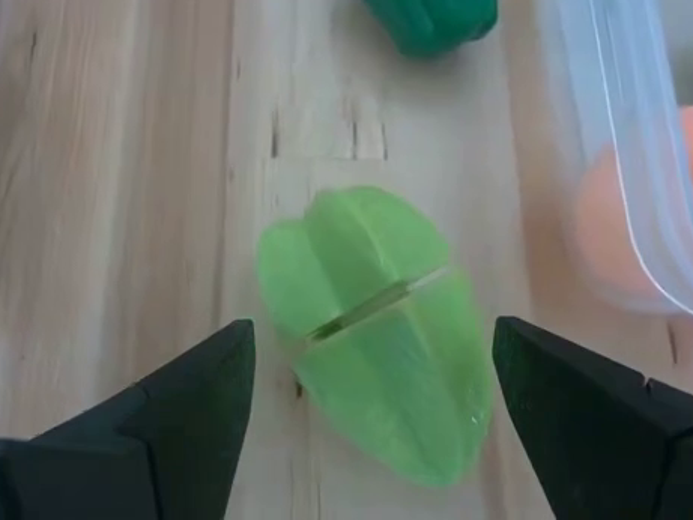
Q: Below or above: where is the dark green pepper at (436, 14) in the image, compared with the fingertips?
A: above
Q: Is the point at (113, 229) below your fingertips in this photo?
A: no
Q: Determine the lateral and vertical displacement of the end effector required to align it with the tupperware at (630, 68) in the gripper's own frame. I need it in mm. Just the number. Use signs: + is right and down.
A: [51, -56]
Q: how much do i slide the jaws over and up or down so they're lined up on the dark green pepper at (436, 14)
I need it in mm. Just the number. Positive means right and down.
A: [22, -71]
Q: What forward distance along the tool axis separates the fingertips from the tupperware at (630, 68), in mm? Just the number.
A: 11
